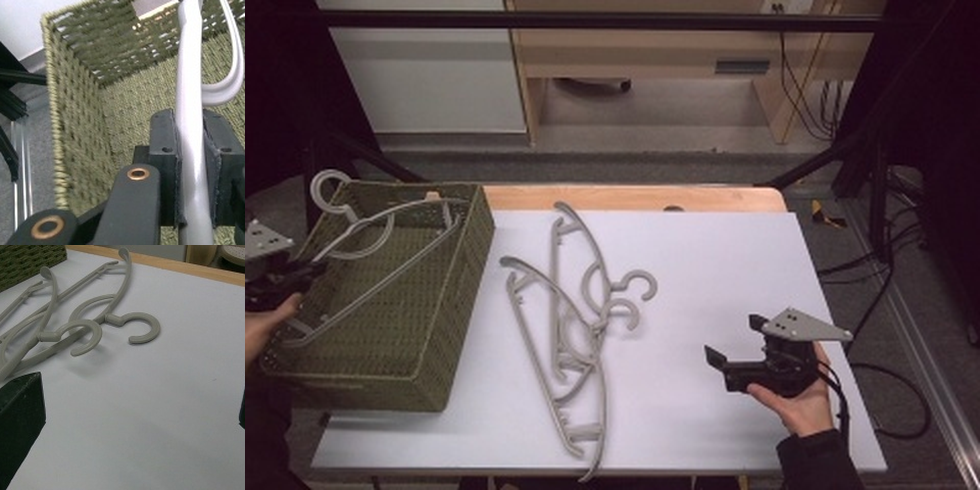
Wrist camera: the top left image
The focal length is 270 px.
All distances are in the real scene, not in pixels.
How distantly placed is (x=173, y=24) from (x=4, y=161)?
1.126 metres

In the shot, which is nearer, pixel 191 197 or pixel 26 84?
pixel 191 197

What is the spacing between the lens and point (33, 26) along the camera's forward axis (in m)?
1.371

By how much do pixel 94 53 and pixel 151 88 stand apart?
0.079 m

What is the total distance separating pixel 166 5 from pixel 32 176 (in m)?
0.996

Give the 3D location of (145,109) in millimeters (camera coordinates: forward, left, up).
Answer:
(315, -28, 15)

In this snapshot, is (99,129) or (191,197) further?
(99,129)

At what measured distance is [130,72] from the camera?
13.77 inches

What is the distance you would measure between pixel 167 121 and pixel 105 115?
0.769 ft

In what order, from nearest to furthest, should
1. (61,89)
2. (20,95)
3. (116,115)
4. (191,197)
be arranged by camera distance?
(191,197) → (61,89) → (116,115) → (20,95)

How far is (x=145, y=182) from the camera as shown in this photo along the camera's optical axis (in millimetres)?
70

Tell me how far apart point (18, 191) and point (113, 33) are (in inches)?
38.66

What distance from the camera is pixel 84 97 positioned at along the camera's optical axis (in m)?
0.289

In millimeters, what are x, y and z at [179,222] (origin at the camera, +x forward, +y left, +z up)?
(81, -18, -30)

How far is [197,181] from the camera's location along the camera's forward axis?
0.084m

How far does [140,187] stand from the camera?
0.224 feet

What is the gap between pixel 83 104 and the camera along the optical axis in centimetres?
27.2

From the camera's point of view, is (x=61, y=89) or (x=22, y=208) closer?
(x=61, y=89)

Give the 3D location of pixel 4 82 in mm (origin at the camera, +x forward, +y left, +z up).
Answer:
(1279, 523, 182)

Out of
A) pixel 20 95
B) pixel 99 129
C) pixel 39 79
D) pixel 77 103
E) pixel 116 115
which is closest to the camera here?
pixel 77 103

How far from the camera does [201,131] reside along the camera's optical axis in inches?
3.60

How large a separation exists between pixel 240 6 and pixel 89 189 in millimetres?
279

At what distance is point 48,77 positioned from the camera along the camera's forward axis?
0.223 metres
